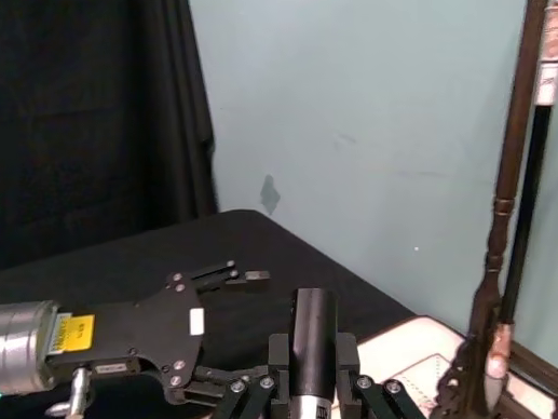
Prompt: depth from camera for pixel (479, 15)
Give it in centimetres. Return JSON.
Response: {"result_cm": 34.5}

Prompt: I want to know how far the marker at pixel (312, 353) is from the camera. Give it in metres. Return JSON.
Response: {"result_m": 0.157}

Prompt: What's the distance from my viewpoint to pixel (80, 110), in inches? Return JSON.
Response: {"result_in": 30.9}

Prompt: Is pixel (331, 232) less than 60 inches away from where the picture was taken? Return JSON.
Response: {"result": true}

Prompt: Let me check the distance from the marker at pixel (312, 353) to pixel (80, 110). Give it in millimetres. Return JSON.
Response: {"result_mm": 769}

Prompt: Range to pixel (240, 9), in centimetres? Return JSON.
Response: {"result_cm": 67.8}

